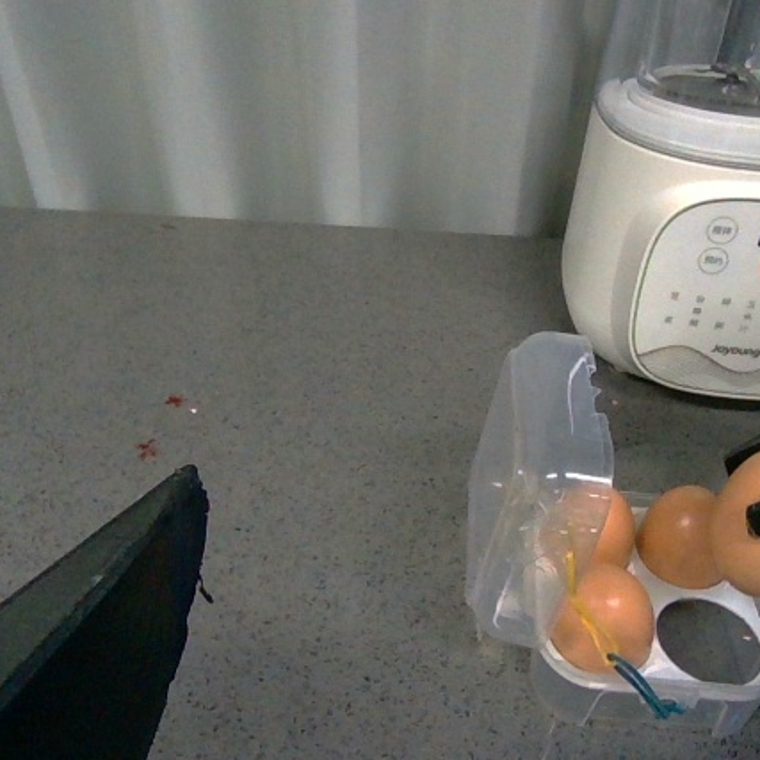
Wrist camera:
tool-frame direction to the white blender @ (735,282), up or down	down
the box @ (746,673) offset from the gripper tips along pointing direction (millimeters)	102
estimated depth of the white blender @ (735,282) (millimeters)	419
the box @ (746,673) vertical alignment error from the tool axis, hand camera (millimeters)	188 down
